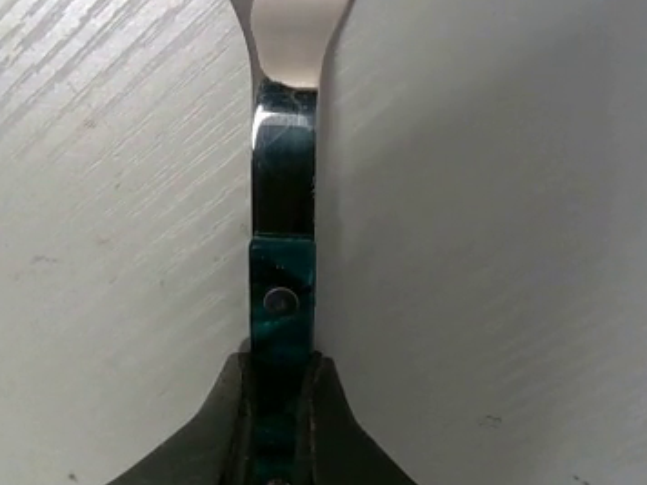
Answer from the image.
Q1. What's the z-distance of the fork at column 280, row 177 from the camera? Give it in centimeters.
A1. 13 centimeters

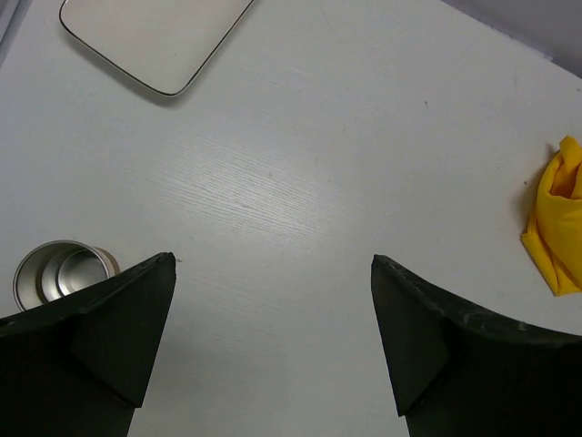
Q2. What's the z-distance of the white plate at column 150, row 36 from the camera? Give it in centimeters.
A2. 43 centimeters

